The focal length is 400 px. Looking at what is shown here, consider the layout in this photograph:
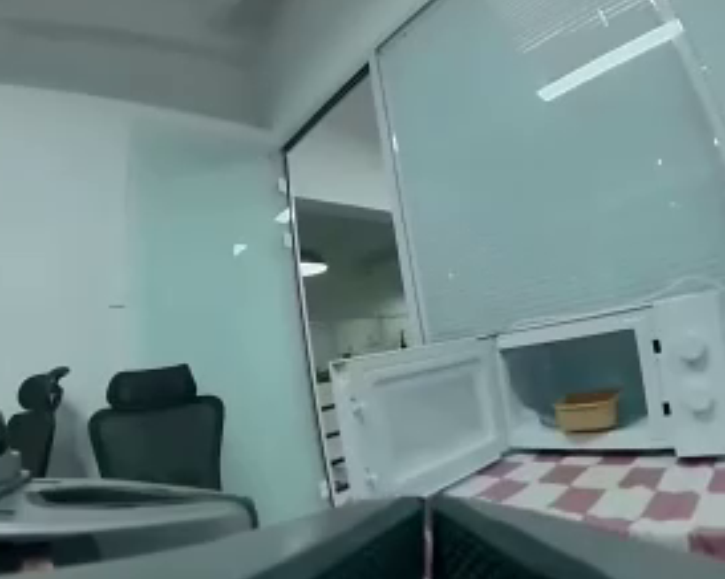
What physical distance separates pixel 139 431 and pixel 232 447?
0.538 metres

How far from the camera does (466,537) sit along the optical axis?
84mm

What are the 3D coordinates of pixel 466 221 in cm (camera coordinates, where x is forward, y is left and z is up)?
(129.0, -34.0, 22.8)

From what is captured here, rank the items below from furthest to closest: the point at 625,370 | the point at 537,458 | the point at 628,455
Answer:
the point at 625,370, the point at 537,458, the point at 628,455

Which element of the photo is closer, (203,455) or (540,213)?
(540,213)

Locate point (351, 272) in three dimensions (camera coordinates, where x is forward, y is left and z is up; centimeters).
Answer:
(234.5, 6.4, 10.1)

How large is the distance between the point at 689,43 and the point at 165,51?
8.623ft

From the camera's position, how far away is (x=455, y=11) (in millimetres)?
1322

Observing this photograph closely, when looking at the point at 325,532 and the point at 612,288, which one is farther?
the point at 612,288

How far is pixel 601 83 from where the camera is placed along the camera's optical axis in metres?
0.910

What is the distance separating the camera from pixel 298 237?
228.6 cm

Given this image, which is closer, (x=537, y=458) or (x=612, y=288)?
(x=537, y=458)

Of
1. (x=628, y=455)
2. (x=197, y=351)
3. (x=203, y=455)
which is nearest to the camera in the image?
(x=628, y=455)

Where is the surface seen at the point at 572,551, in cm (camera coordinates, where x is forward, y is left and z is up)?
(6.4, -4.0, -5.3)

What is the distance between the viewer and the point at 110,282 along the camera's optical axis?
5.596ft

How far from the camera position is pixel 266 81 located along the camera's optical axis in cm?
252.4

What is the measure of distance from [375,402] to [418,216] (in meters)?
1.005

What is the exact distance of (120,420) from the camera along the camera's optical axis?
1375mm

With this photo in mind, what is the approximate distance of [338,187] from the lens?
242.2cm

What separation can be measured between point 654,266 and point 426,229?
2.604 feet

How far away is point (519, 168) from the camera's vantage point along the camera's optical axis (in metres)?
1.128

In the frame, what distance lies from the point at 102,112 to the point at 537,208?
2.141 metres

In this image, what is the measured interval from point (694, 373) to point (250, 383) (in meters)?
1.850
